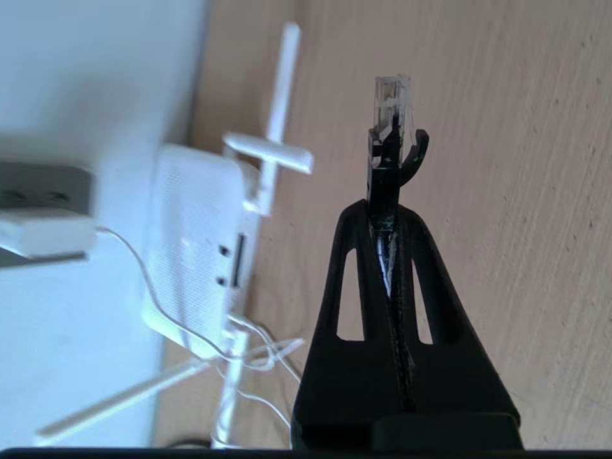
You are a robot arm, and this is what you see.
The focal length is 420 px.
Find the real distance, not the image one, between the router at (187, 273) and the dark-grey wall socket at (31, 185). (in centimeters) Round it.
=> Approximately 15 cm.
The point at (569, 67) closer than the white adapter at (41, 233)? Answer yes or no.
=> yes
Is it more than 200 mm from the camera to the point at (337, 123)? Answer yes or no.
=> yes
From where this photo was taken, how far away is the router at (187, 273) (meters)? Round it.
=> Looks like 0.42 m.
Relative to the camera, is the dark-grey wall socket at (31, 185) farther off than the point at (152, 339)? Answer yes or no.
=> no
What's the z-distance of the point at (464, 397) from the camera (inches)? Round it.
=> Estimated at 3 in.
